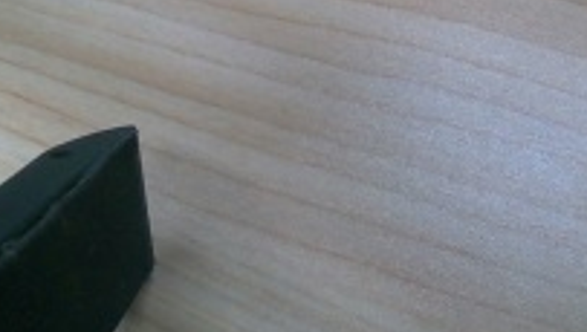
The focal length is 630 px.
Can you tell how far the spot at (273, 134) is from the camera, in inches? Approximately 5.1 in
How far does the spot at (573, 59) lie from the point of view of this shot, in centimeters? Approximately 12.1 cm
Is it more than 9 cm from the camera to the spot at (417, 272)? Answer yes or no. Yes
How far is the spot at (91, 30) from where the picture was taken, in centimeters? Approximately 14.6 cm
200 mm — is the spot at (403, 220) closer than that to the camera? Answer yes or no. Yes
